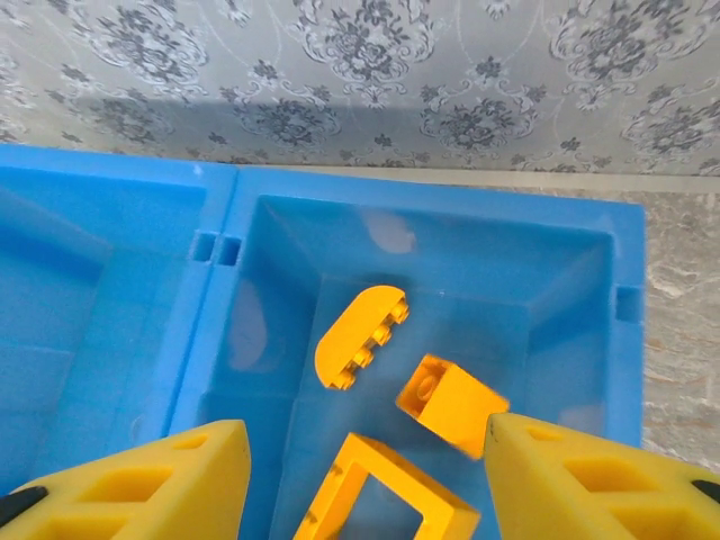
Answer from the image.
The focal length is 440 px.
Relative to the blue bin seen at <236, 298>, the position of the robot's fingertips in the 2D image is lower.
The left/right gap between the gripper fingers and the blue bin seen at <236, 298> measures 4.8 cm to the left.
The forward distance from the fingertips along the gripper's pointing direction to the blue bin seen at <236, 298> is 7.8 cm.
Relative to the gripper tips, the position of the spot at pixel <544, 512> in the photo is lower.
